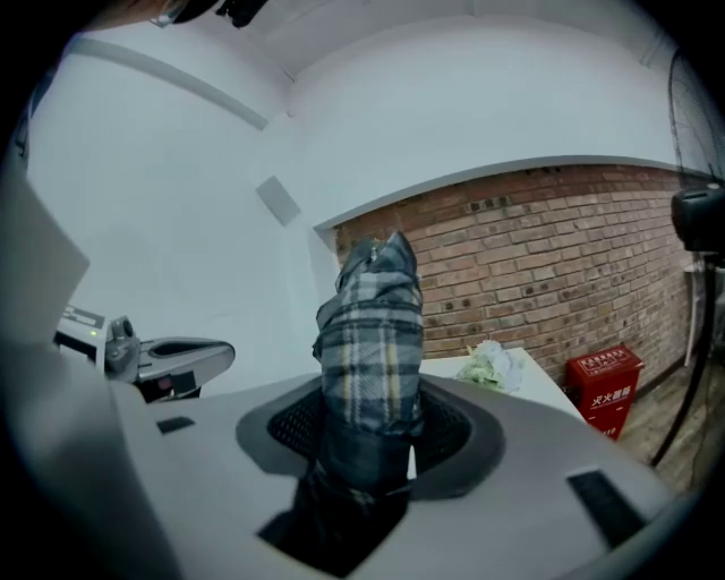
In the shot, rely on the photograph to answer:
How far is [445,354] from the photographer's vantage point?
29.40 inches

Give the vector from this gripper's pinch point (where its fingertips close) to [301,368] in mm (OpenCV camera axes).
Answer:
(-299, 337, 651)

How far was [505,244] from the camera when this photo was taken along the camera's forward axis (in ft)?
2.012

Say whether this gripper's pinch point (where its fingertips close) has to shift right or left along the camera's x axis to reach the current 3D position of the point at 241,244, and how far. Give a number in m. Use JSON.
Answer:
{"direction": "left", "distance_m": 0.515}

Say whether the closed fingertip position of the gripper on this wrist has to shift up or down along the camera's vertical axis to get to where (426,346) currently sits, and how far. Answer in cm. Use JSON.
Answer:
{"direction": "down", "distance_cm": 22.8}

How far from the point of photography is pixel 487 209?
63.2 centimetres

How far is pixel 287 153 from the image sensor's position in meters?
0.735

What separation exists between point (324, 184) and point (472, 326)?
3.246 ft

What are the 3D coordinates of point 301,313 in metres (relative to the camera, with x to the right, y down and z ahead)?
(-0.318, 0.125, 0.828)

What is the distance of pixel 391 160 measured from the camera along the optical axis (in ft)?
2.080

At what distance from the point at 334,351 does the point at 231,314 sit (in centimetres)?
66.3

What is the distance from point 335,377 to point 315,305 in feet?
2.394

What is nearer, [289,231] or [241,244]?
[241,244]

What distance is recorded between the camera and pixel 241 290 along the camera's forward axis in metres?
0.592

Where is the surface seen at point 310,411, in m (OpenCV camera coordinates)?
(-0.027, 0.062, 0.073)

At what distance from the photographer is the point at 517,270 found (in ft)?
1.967

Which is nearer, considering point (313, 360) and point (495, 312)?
point (495, 312)

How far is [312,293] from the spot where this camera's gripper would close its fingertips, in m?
0.712

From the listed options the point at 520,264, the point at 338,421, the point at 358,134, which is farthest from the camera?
the point at 358,134

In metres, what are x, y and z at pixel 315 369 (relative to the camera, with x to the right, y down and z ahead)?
(-0.257, 0.423, 0.820)

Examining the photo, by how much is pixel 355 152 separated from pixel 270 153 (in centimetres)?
44.7

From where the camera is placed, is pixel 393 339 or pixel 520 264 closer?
pixel 393 339

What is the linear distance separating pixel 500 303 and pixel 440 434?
0.806m

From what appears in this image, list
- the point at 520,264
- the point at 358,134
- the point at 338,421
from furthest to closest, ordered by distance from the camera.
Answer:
the point at 358,134
the point at 520,264
the point at 338,421

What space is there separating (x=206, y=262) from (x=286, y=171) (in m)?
0.574

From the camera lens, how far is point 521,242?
58.1 centimetres

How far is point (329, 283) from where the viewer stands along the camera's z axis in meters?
0.865
